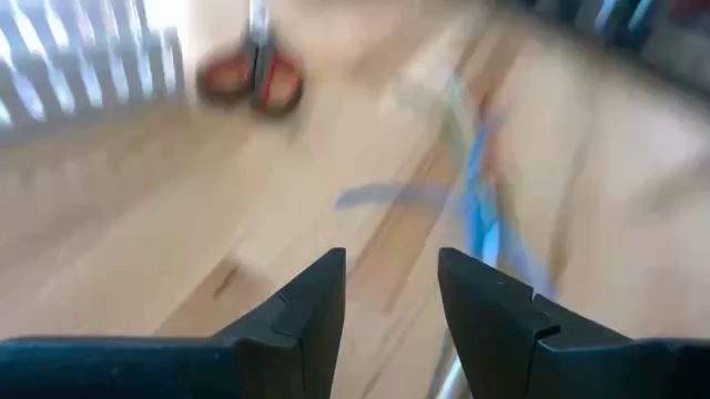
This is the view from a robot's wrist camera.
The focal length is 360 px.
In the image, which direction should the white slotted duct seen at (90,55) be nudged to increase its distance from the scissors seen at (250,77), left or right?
Left.
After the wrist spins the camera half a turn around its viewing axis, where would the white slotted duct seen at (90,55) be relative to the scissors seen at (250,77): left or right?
Right.
